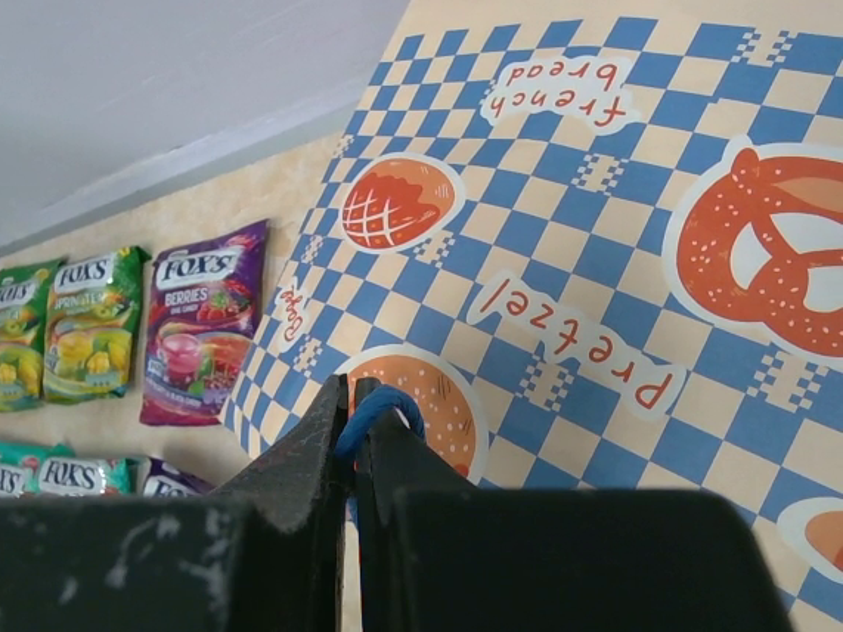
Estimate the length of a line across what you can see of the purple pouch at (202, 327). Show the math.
Physical size ≈ 15.7 cm
Edges: (194, 423), (210, 239)
Apparent size = √((210 − 194)² + (423 − 239)²) = 185 px
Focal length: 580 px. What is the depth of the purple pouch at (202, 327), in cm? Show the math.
Depth = focal length × physical size / apparent size = 580 × 15.7 / 185 = 49.2 cm
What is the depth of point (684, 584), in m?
0.031
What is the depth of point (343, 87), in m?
0.472
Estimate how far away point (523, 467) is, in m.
0.163
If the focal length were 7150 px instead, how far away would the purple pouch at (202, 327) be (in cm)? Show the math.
Depth = focal length × physical size / apparent size = 7150 × 15.7 / 185 = 606.8 cm
